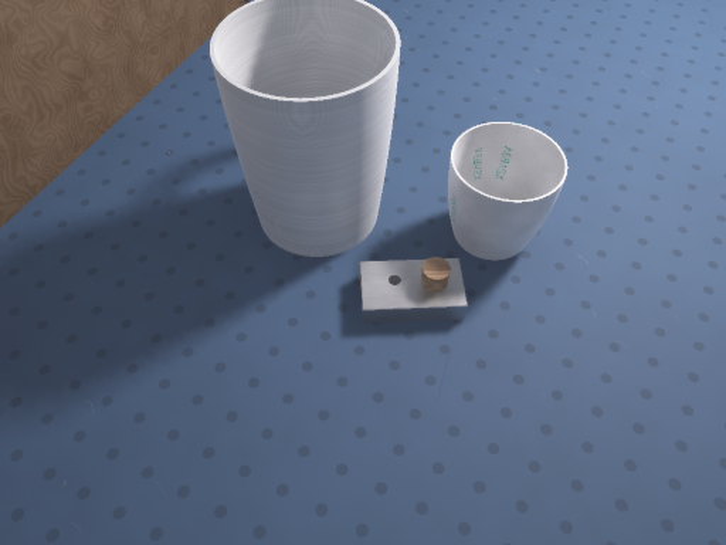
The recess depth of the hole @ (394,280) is 6 mm.
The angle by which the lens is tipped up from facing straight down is 37 degrees.
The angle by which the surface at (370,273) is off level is 0 degrees.
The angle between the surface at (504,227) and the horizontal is 85 degrees.
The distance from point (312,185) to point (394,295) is 79 mm.
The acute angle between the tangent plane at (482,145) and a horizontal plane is 87 degrees.
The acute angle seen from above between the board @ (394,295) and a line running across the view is 3 degrees.
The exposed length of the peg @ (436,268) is 13 mm.
